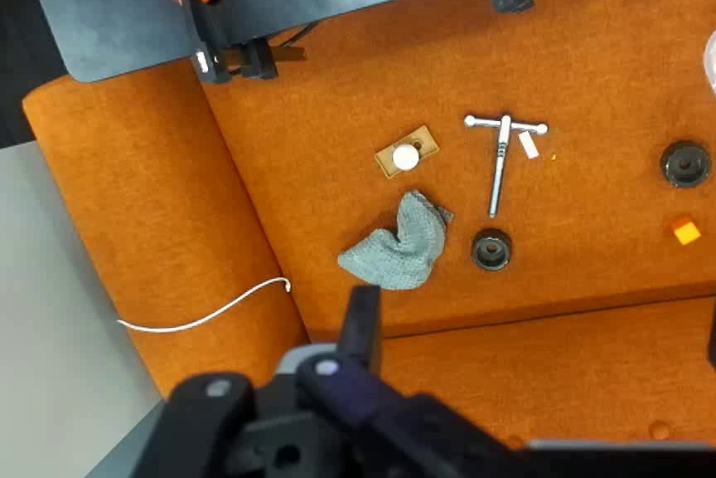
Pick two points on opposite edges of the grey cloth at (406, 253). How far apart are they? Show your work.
Physical size ≈ 9.8 cm
Endpoints: (383, 228), (428, 277)
Apparent size = √((428 - 383)² + (277 - 228)²) = 67 px
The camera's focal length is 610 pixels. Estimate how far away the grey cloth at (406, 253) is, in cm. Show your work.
Distance from the camera = focal length × physical size / apparent size = 610 × 9.8 / 67 = 89.2 cm
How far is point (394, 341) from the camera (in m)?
0.998
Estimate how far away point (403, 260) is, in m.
0.887
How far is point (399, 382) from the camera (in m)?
0.923
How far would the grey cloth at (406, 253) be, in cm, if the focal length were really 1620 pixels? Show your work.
Distance from the camera = focal length × physical size / apparent size = 1620 × 9.8 / 67 = 237.0 cm
